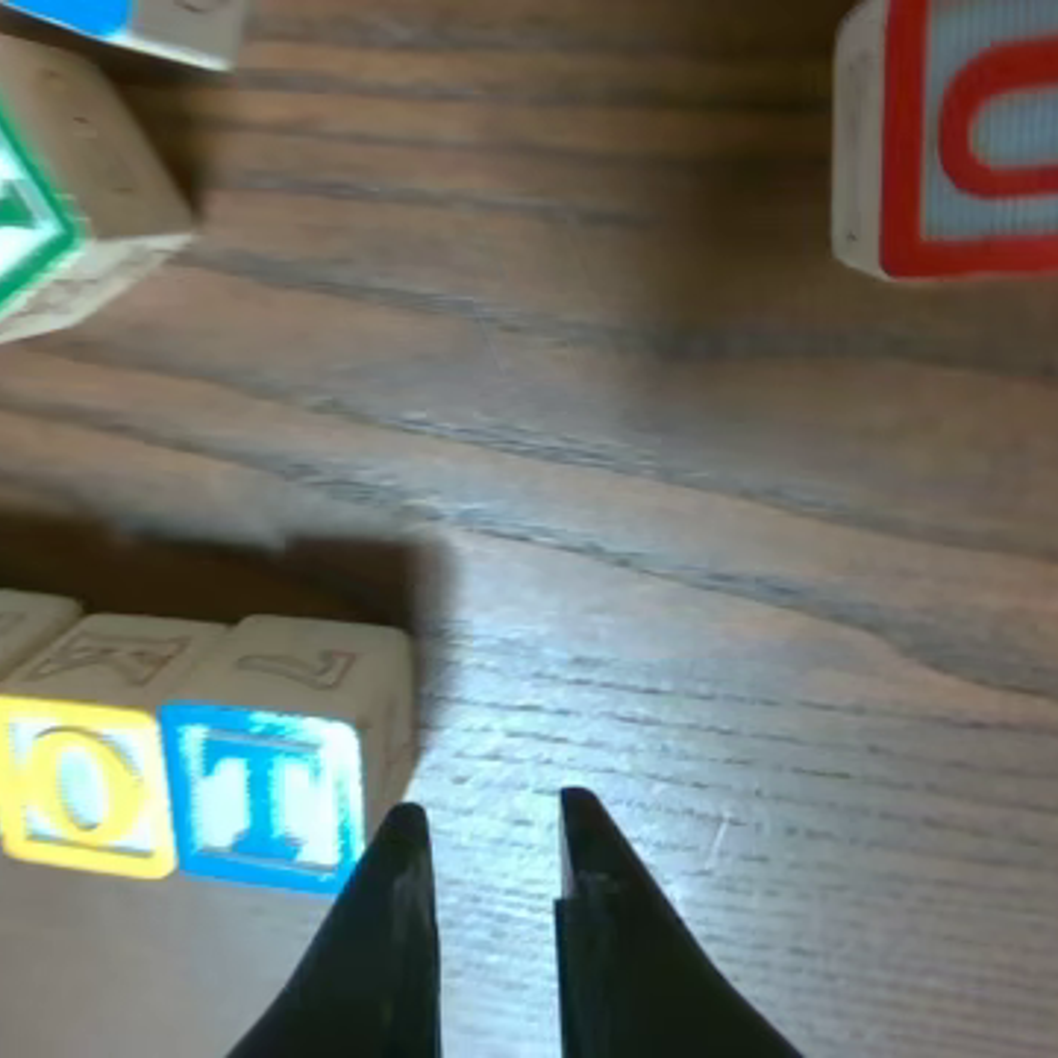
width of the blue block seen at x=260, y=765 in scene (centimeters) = 3
